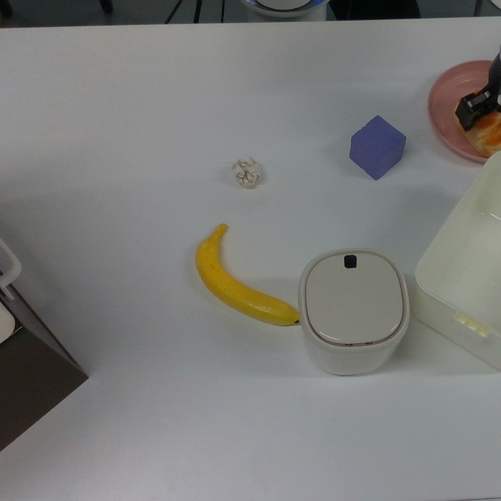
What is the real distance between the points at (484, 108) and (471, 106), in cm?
5.1
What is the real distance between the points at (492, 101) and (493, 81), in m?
0.041
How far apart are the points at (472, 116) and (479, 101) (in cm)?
2.7
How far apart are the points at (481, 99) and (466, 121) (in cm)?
4.5
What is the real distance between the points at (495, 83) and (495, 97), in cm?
2.8
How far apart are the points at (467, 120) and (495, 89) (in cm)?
6.8
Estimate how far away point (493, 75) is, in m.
0.848
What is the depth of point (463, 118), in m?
0.926
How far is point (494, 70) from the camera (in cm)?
84.4
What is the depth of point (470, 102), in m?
0.878
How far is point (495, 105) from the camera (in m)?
0.899
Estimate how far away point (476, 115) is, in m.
0.928
